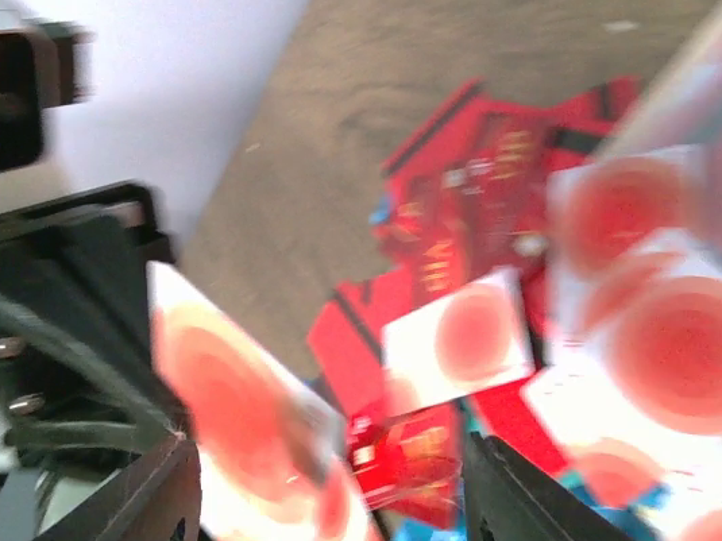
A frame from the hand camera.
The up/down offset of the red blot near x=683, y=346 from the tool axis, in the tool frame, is 0.03 m down.
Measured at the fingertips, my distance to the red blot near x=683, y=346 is 0.16 m.
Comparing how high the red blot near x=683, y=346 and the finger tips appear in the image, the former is higher.
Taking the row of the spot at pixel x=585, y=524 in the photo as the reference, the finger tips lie above it.
